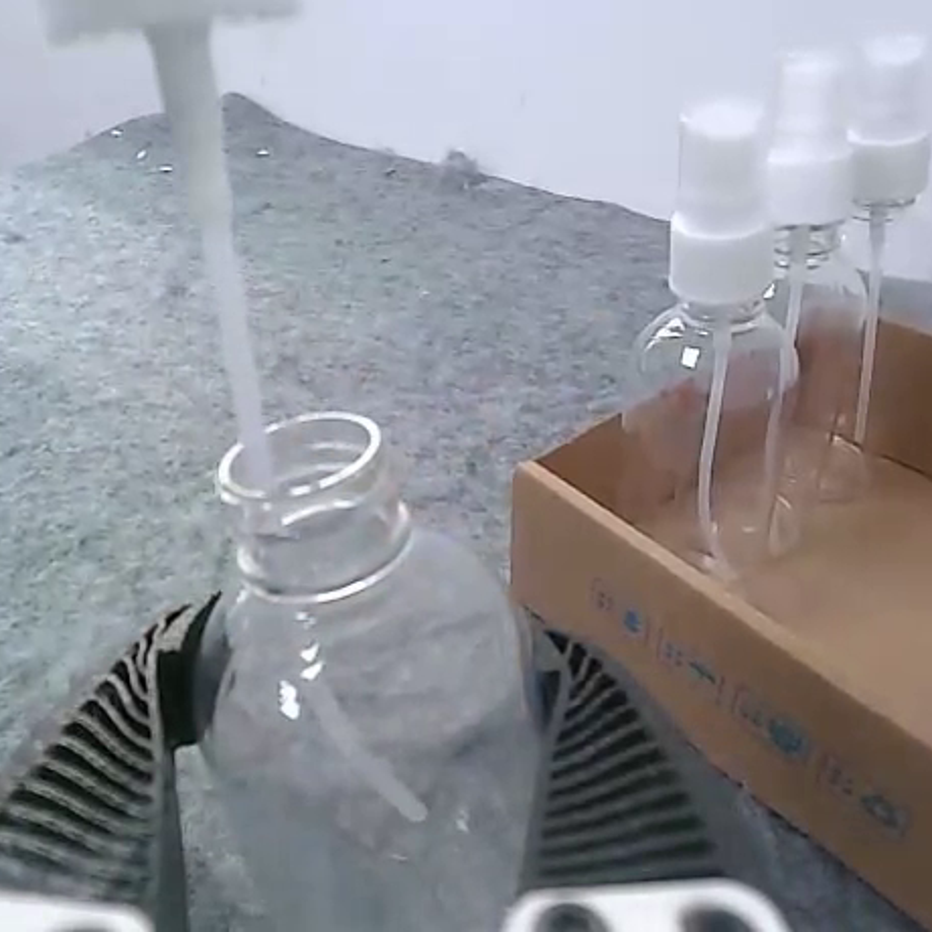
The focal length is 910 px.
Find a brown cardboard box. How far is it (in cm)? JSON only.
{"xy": [858, 683], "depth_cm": 19.8}
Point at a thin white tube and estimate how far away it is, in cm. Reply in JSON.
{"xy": [876, 211], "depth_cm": 27.4}
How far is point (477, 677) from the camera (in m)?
0.112
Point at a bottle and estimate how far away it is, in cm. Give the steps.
Pixel: (371, 720)
Opposite edges: (197, 672), (531, 672)
Size in the image = 531 - 197 = 334 px
Real size: about 4.3 cm
Distance from the camera = focal length * real size / size in the image = 910 * 4.3 / 334 = 11.7 cm
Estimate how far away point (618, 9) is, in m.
0.467
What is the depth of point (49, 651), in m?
0.286
